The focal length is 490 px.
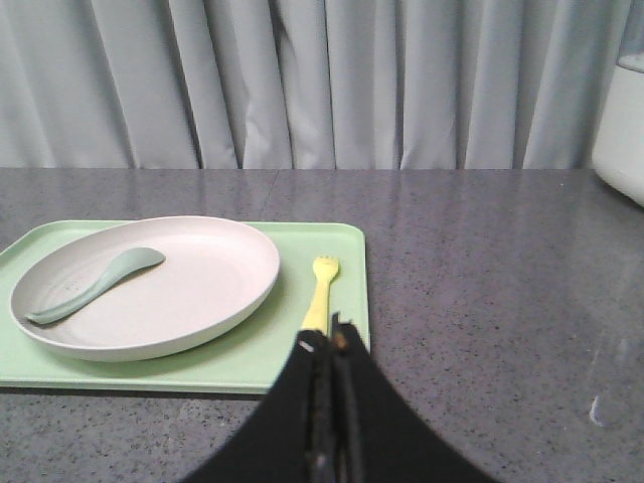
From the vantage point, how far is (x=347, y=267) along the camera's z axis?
504mm

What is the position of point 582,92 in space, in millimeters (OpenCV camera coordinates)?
(381, -199, 724)

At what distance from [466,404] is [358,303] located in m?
0.134

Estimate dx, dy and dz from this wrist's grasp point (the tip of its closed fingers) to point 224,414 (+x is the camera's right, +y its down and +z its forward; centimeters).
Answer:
(-6.6, 9.2, 21.8)

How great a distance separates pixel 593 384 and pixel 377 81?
519 millimetres

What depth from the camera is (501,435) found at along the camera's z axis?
0.315 metres

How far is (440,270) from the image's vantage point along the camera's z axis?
500 millimetres

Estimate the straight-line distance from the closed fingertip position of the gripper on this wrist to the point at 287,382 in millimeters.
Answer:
31

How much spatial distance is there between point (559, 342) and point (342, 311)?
175 mm

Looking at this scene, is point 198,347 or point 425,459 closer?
point 425,459

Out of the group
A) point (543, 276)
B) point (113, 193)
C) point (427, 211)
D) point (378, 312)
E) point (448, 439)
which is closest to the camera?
point (448, 439)

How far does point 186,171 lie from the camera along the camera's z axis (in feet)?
2.622

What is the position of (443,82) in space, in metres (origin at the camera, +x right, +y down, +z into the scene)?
(0.181, -0.215, 0.723)

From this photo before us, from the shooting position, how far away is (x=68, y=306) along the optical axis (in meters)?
0.431

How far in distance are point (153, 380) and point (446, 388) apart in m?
0.205

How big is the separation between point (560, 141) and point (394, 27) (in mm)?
304

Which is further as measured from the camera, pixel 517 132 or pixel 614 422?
pixel 517 132

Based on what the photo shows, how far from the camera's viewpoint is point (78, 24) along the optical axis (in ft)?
2.356

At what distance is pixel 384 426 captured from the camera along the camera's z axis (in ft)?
0.242

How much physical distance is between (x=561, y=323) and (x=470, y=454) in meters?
0.171

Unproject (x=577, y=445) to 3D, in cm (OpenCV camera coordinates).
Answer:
(15.9, 13.2, 30.7)

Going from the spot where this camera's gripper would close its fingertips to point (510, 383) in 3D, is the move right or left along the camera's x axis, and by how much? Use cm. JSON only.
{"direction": "right", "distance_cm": 13.4}

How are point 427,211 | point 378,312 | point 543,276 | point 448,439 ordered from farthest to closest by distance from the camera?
point 427,211 → point 543,276 → point 378,312 → point 448,439

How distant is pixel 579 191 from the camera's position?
2.259ft

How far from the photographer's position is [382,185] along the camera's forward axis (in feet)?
2.385

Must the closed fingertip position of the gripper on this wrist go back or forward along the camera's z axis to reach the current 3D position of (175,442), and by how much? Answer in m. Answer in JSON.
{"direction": "forward", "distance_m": 0.198}

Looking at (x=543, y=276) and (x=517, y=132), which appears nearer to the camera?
(x=543, y=276)
